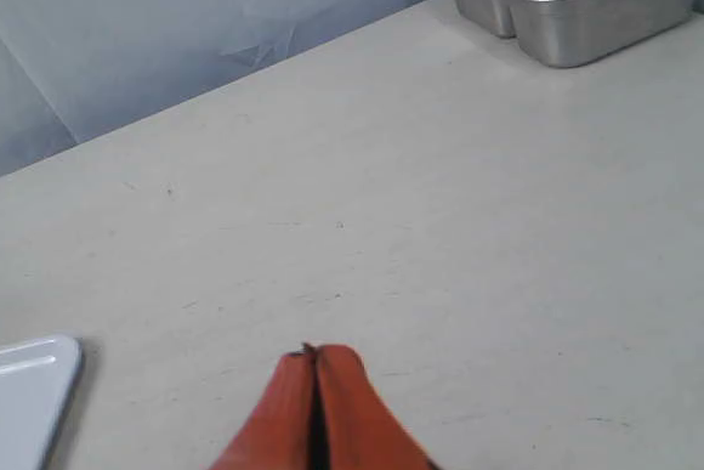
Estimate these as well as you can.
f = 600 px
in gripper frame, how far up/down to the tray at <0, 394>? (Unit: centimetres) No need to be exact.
16 cm down
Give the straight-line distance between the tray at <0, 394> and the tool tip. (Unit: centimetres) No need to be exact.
35 cm
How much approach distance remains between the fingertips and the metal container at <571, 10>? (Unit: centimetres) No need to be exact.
35 cm
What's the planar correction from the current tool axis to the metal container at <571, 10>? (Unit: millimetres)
184 mm to the right / 74 mm up
